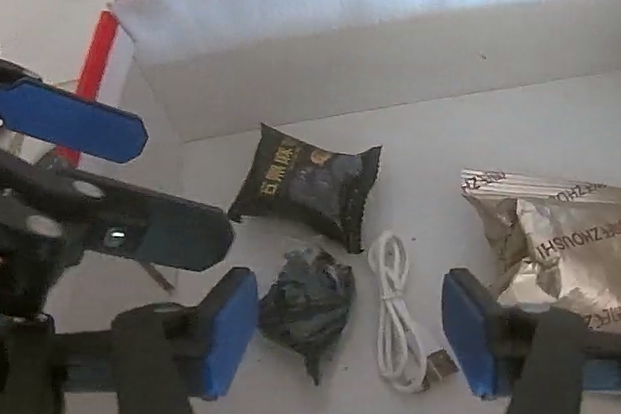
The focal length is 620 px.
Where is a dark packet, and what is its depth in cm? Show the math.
Position in the image: (303, 183)
Edge pixels: (246, 176), (366, 200)
Size in pixels = sqrt((366 - 246)^2 + (200 - 176)^2) = 122 px
True size ≈ 6.0 cm
Distance = focal length * true size / size in pixels = 620 * 6.0 / 122 = 30.5 cm
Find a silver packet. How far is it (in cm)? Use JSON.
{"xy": [563, 243], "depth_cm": 22.7}
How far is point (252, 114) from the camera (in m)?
0.34
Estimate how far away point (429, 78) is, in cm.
32.7
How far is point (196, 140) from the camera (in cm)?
35.4
